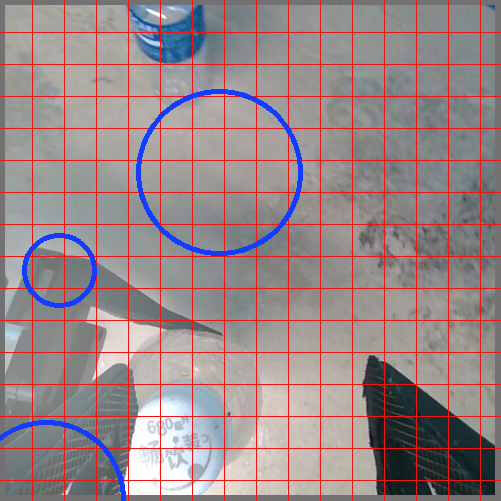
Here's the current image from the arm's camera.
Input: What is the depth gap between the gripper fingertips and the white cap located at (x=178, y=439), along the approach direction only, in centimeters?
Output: 1.8
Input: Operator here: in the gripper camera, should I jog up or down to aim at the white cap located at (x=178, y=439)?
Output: down
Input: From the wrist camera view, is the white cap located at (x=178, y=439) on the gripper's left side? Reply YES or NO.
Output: YES
